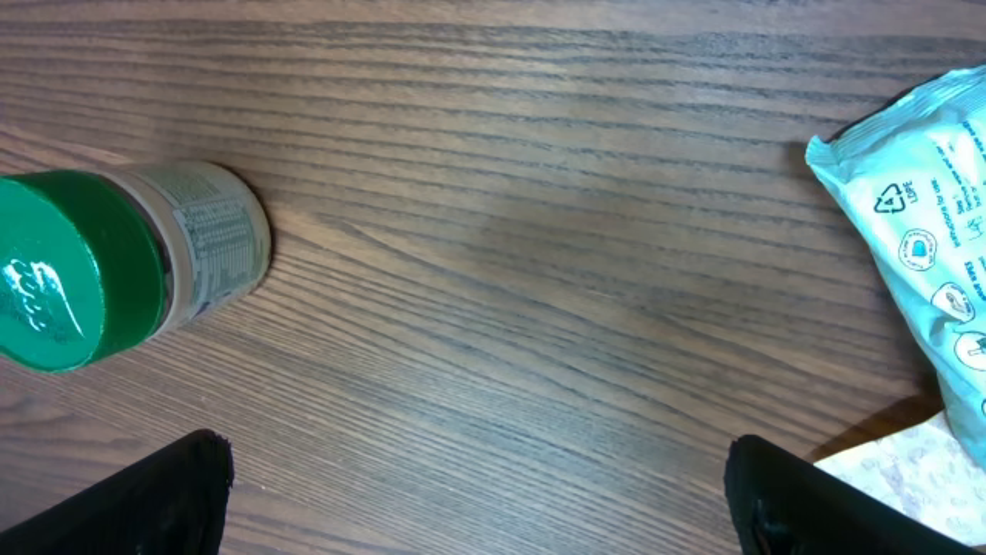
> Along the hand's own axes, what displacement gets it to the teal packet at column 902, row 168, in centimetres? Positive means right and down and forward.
[12.2, -3.9, 7.5]
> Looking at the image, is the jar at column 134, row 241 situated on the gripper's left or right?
left
